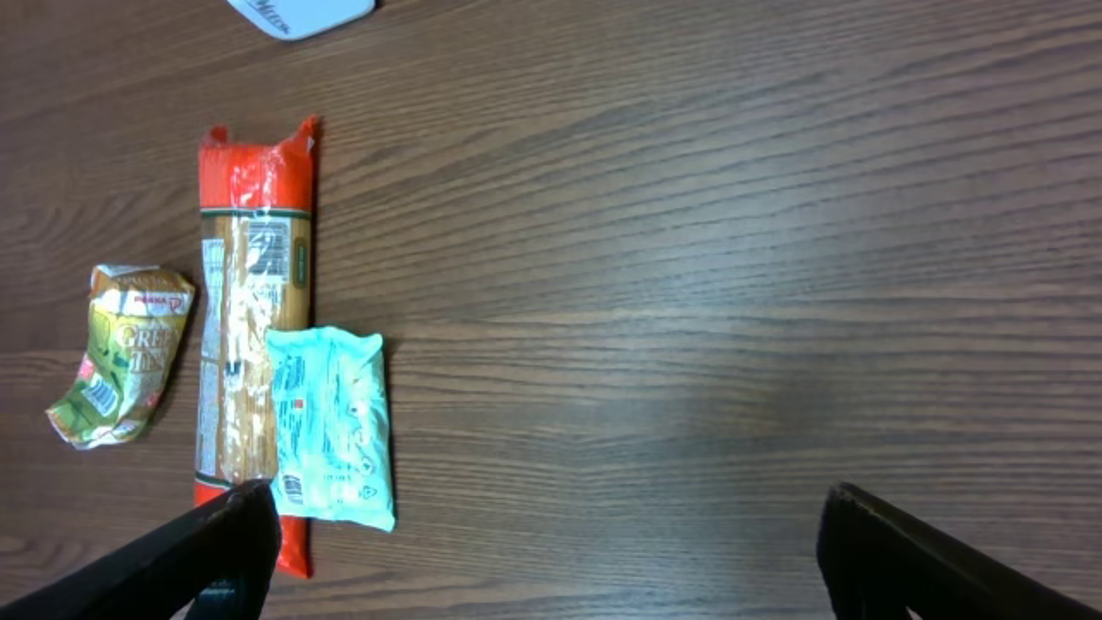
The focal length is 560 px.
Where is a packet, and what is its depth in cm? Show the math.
Location: (143, 295)
Edges: (89, 448), (148, 266)
Apparent size = √((148 - 89)² + (448 - 266)²) = 191 px
Physical size ≈ 14.5 cm
Depth = focal length × physical size / apparent size = 560 × 14.5 / 191 = 42.5 cm
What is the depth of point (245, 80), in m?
0.42
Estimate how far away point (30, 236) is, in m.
0.49
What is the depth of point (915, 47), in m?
0.28
